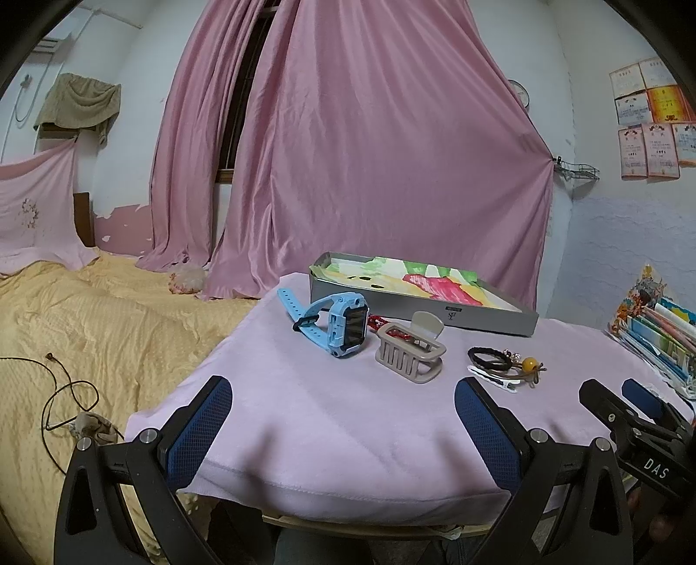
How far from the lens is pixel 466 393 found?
100mm

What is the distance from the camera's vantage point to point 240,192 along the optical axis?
105.9 cm

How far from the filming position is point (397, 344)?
0.721 feet

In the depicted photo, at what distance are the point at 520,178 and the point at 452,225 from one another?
475 mm

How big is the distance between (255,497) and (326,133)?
1.242 meters

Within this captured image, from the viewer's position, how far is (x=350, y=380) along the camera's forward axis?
0.208 metres

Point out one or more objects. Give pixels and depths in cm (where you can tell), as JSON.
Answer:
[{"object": "blue watch", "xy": [344, 326], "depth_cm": 22.2}, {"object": "red beaded strand", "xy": [379, 323]}, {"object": "yellow-covered bed", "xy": [87, 313]}]

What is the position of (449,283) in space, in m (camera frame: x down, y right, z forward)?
(-0.041, 0.222, 0.535)

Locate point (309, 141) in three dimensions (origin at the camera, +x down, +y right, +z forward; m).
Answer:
(-0.703, -0.150, 1.012)

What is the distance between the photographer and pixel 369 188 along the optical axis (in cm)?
108.9

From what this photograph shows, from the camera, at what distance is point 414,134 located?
1.020 metres

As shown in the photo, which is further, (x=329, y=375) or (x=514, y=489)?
(x=329, y=375)

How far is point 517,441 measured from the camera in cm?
6.2

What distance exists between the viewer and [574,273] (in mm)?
1083

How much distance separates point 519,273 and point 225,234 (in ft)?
4.775

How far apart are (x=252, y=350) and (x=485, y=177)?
1277mm

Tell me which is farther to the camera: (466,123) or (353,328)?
(466,123)

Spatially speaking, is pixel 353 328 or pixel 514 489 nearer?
pixel 514 489
